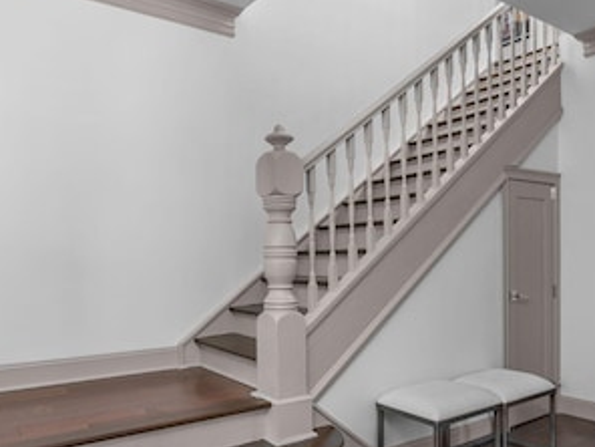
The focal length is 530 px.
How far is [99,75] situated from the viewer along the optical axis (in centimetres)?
308

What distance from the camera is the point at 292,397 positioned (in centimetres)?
257

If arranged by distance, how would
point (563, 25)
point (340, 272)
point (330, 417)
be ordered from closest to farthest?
point (330, 417), point (340, 272), point (563, 25)

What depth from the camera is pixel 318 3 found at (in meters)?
4.23

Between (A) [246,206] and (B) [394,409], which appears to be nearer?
(B) [394,409]

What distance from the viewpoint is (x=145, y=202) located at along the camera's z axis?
3.22 meters

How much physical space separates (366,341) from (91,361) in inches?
62.2

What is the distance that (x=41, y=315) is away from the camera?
2.84m

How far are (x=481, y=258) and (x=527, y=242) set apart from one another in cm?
57

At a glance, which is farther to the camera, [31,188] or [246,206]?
[246,206]

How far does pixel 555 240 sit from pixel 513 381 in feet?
5.02

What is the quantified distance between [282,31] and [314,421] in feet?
8.96

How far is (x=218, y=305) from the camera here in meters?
3.50

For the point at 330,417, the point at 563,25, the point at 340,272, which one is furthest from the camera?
the point at 563,25

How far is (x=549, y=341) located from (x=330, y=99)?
254cm

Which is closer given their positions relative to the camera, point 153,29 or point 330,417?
point 330,417

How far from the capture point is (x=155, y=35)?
3.30 m

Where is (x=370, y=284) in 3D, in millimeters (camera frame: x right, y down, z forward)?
(409, 358, 3054)

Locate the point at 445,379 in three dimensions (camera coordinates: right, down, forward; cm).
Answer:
(92, 99, 336)

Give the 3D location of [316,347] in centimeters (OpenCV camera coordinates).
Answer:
(9, 65, 275)

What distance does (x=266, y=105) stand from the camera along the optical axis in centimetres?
384

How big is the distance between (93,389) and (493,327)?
268 centimetres

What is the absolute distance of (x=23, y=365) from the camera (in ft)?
9.06
